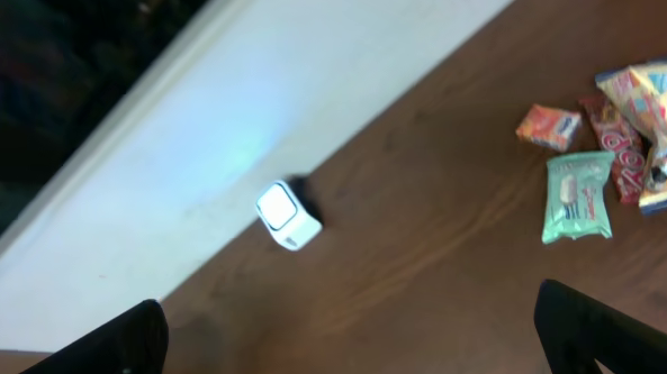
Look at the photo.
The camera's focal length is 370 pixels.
farther of pixel (x=90, y=58) and pixel (x=363, y=363):
Pixel (x=90, y=58)
depth at pixel (x=128, y=147):
0.663 metres
camera proximity pixel (x=204, y=212) vs pixel (x=580, y=191):
Pixel (x=580, y=191)
